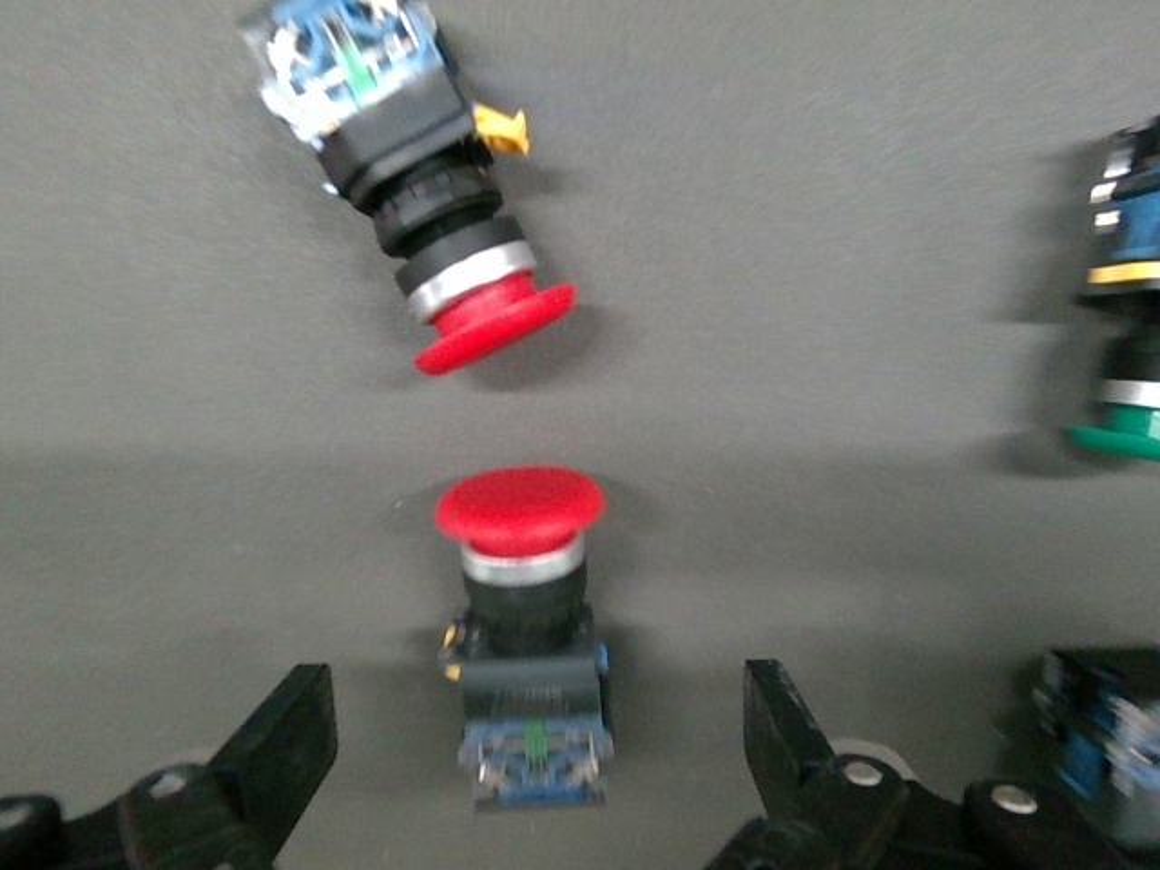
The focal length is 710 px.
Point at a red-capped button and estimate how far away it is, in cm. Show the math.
Pixel: (510, 512)
Edge pixels: (435, 519), (603, 506)
Apparent size = √((603 - 435)² + (519 - 506)²) = 169 px
Physical size ≈ 3.8 cm
Distance from the camera = focal length × physical size / apparent size = 710 × 3.8 / 169 = 16.0 cm
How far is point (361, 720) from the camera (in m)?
0.196
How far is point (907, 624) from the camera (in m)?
0.193
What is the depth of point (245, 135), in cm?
16.5
